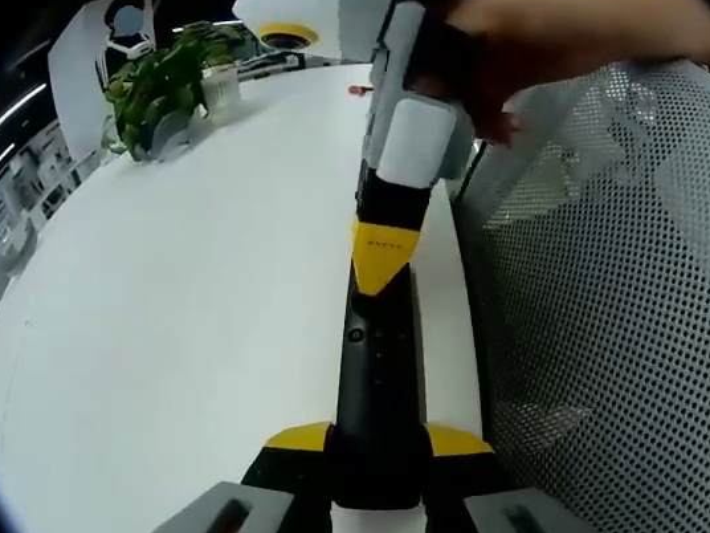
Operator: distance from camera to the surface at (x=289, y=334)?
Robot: about 6.5 inches
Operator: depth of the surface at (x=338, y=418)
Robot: about 4.3 inches
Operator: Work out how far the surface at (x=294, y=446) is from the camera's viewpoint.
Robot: about 3.2 inches
